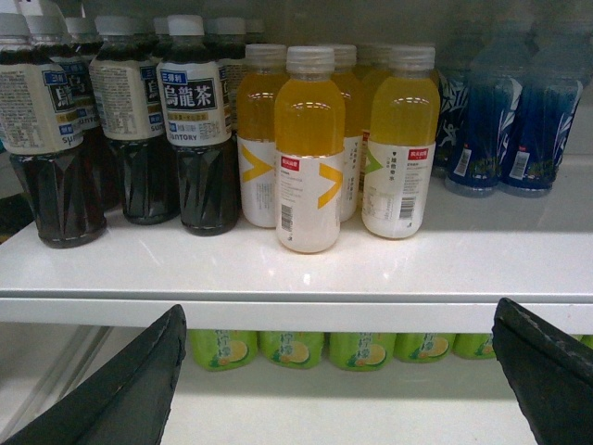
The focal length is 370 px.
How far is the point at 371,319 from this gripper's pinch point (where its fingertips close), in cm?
24.0

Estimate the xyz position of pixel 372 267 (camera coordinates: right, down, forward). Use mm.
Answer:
(66, 36, 360)

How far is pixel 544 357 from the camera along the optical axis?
79 millimetres

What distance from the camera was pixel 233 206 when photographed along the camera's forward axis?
0.407 metres

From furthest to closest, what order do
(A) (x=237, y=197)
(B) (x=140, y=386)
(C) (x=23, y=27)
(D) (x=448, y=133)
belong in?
(D) (x=448, y=133) → (A) (x=237, y=197) → (C) (x=23, y=27) → (B) (x=140, y=386)

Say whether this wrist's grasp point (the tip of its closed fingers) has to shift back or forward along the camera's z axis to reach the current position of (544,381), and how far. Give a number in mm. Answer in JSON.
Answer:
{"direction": "back", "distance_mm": 21}

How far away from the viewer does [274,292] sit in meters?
0.327

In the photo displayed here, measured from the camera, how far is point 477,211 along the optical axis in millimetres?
472

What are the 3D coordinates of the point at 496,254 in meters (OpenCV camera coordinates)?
(0.201, 0.025, 0.385)

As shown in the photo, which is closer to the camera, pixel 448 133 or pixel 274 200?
pixel 274 200

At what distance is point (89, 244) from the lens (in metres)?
0.388

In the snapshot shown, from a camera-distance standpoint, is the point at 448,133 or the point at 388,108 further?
the point at 448,133

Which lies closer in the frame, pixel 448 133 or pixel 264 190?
pixel 264 190

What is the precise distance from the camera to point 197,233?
402mm

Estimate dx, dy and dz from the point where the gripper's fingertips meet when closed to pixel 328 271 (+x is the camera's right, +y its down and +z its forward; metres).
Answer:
(0.015, 0.016, 0.253)

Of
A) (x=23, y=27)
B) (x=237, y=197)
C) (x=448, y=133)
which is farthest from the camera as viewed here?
(x=448, y=133)

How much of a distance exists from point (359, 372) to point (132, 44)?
516 mm

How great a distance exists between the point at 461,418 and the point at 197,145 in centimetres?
49.4

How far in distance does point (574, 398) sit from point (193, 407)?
53.6cm

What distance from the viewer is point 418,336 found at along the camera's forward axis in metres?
0.514

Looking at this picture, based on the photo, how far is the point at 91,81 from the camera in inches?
14.71

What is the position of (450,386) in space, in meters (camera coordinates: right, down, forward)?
(0.221, 0.234, 0.553)

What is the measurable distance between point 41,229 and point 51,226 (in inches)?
0.57

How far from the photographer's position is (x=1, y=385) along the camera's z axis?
1.819 ft

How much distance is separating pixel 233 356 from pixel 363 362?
0.189 m

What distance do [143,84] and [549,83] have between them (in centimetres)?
46.8

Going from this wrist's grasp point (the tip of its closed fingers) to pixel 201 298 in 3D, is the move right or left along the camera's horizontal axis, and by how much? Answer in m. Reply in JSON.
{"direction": "left", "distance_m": 0.100}
